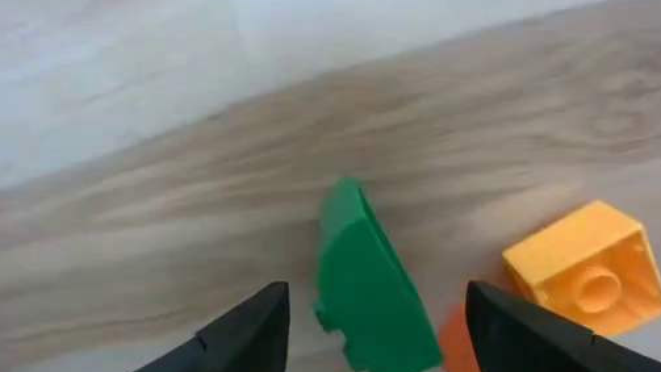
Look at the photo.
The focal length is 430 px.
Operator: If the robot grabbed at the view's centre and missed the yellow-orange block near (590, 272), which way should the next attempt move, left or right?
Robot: right
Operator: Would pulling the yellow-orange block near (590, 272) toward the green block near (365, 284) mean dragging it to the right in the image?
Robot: no
